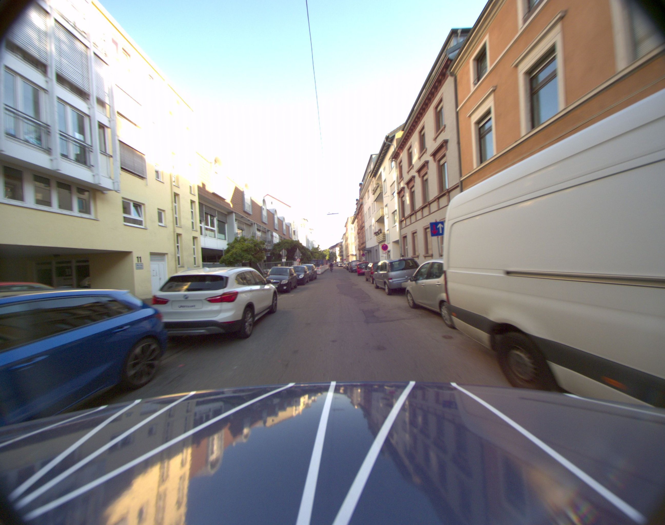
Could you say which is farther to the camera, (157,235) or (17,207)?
(157,235)

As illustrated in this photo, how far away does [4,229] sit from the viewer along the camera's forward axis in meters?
7.58

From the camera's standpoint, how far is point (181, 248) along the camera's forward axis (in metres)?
16.5

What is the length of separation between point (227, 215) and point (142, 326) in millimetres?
24739

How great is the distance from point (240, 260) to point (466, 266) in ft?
50.8

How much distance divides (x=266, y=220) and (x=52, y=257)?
2726 centimetres

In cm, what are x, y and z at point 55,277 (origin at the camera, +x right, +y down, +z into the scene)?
(-1499, 67, 1255)

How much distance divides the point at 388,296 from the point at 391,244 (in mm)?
15336

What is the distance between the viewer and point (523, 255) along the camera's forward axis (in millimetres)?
2315

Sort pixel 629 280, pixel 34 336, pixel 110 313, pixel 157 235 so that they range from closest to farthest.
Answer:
pixel 629 280
pixel 34 336
pixel 110 313
pixel 157 235

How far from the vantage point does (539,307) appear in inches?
84.5

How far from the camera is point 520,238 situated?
92.4 inches

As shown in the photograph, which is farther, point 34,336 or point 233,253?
point 233,253

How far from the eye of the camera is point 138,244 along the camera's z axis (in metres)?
12.7

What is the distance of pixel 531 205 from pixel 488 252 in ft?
2.35

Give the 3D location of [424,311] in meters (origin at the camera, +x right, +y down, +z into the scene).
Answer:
(2.54, 1.29, 6.51)

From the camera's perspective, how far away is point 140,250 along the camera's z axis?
507 inches

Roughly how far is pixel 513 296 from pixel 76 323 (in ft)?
17.4

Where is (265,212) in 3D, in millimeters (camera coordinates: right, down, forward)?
(-11036, -8583, 37838)

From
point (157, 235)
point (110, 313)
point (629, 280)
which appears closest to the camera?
point (629, 280)

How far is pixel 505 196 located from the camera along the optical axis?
8.45 ft

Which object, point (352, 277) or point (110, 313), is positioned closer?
point (110, 313)

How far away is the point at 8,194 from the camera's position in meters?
7.85
